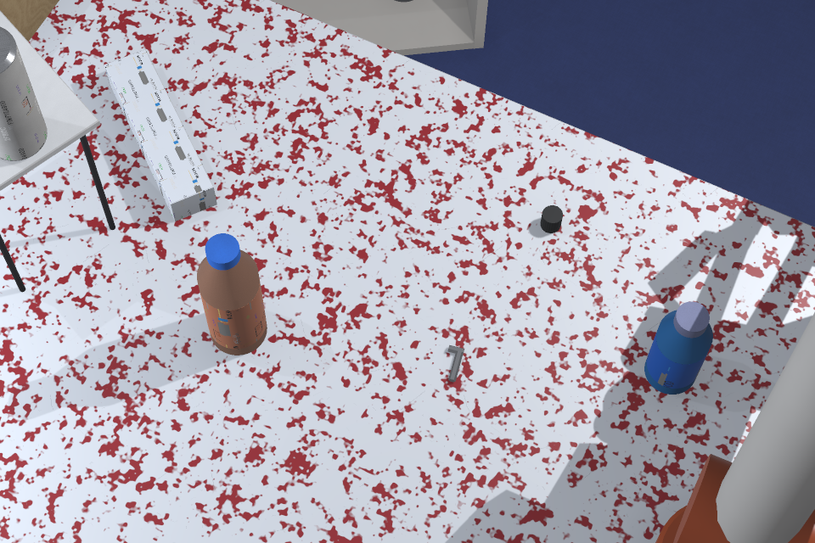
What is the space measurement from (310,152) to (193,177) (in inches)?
5.10

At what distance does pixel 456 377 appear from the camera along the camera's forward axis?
1460mm

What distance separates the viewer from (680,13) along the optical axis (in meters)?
2.653

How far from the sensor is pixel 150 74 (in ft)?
5.169

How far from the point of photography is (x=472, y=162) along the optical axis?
1574 mm

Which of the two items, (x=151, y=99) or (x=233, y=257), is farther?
(x=151, y=99)

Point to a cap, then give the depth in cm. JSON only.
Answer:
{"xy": [551, 219], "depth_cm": 152.0}

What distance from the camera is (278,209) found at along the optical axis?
5.073ft

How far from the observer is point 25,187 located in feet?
5.099

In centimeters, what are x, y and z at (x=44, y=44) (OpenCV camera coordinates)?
(-38.8, -24.3, 163.5)

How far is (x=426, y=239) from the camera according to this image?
60.32 inches

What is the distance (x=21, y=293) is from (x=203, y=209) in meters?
0.197

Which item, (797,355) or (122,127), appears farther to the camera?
(122,127)

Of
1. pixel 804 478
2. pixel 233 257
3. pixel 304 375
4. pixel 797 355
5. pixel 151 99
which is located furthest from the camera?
pixel 151 99

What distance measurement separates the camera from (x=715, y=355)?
1478mm

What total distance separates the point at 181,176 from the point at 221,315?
192 mm

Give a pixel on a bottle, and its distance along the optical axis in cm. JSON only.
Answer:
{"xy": [232, 296], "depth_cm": 136.5}

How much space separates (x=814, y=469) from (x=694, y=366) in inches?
12.90

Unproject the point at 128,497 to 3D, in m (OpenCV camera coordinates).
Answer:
(-0.256, 0.208, 1.405)
